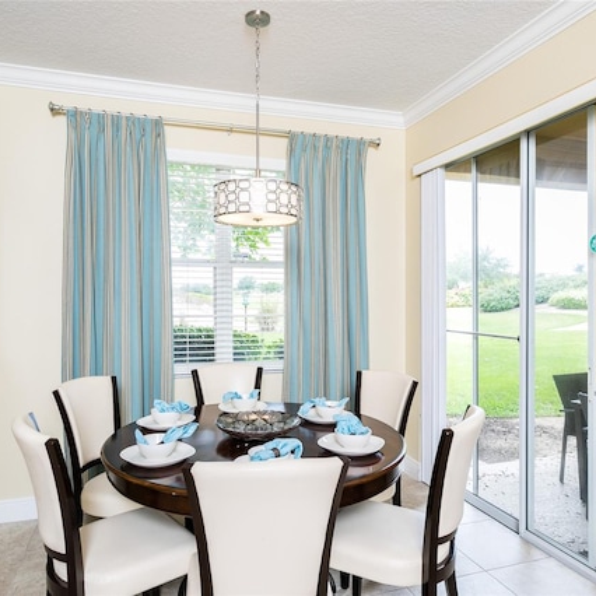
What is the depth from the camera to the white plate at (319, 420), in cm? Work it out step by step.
Opposite edges: (298, 414), (352, 413)
Physical size across the line of sight ≈ 26.1 cm
Size in pixels = sqrt((352 - 298)^2 + (414 - 413)^2) = 54 px
Focal length ≈ 470 px
Depth = focal length * physical size / size in pixels = 470 * 26.1 / 54 = 227.2 cm
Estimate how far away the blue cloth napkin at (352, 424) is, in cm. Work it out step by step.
Opposite edges: (335, 427), (370, 431)
Physical size across the line of sight ≈ 14.7 cm
Size in pixels = sqrt((370 - 335)^2 + (431 - 427)^2) = 35 px
Depth = focal length * physical size / size in pixels = 470 * 14.7 / 35 = 197.4 cm
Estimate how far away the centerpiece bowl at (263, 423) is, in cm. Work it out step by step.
Opposite edges: (216, 426), (301, 421)
Physical size across the line of sight ≈ 36.2 cm
Size in pixels = sqrt((301 - 216)^2 + (426 - 421)^2) = 85 px
Depth = focal length * physical size / size in pixels = 470 * 36.2 / 85 = 200.2 cm
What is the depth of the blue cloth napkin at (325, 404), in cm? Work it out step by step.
Opposite edges: (300, 406), (348, 401)
Physical size across the line of sight ≈ 24.7 cm
Size in pixels = sqrt((348 - 300)^2 + (406 - 401)^2) = 48 px
Depth = focal length * physical size / size in pixels = 470 * 24.7 / 48 = 241.9 cm
